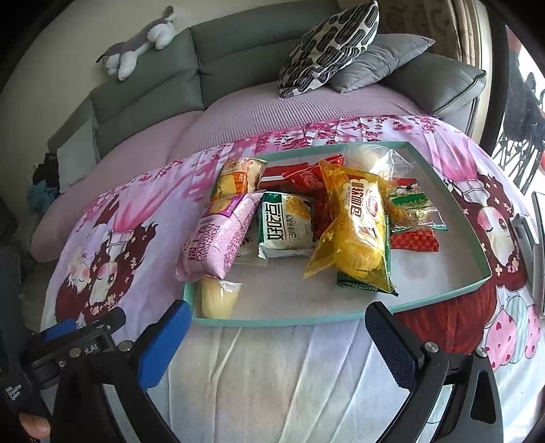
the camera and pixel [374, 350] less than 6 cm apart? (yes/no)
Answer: no
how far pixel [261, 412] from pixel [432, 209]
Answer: about 23.9 cm
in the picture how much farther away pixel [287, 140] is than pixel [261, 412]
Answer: about 23.5 cm
